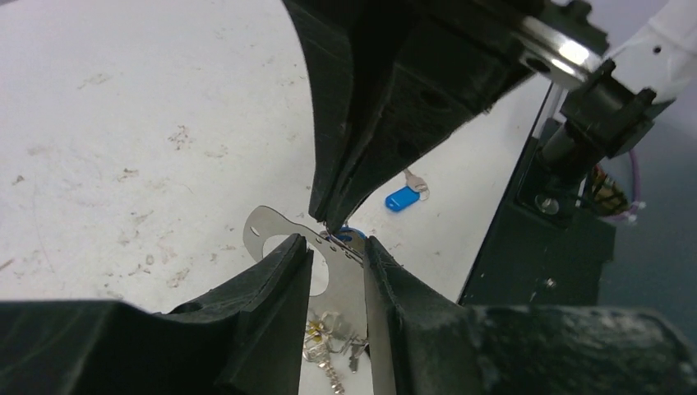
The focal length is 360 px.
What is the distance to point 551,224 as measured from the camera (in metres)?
0.427

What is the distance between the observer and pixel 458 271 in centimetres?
37.0

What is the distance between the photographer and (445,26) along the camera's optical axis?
77mm

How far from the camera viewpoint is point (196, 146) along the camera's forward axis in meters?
0.402

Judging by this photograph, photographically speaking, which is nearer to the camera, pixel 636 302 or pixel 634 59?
pixel 634 59

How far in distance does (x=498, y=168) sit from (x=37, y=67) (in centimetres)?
59.2

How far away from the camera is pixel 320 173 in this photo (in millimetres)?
152

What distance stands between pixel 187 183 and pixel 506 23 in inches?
14.14

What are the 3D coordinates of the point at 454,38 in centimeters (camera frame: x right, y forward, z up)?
(2.4, 7.7, 3.6)

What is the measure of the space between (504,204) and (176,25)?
526mm

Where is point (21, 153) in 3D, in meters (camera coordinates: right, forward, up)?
(-0.332, 0.359, 0.049)

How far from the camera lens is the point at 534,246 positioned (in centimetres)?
40.4

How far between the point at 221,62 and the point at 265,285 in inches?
18.92

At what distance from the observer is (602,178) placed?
0.497 m

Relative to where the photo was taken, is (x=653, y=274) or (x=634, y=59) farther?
(x=653, y=274)

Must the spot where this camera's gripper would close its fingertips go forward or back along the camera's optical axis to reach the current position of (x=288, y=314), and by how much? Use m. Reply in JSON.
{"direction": "back", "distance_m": 0.054}

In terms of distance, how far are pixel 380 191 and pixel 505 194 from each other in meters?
0.162

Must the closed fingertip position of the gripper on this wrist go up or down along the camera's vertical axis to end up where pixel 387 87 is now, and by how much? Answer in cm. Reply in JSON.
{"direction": "up", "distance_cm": 5.0}

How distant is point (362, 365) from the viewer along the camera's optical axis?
0.993 feet

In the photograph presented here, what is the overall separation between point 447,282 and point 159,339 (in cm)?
35.1

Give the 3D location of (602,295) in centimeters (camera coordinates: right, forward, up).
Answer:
(27.8, 38.1, -10.2)

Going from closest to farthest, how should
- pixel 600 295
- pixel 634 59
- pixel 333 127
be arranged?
pixel 333 127
pixel 634 59
pixel 600 295

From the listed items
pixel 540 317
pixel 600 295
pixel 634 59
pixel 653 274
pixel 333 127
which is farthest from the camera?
pixel 653 274

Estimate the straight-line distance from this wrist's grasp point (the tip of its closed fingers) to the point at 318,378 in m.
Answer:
0.191

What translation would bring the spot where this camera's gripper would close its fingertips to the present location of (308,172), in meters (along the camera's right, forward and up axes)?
(-0.038, 0.260, 0.051)

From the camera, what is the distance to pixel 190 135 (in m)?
0.410

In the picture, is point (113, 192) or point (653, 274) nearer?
point (113, 192)
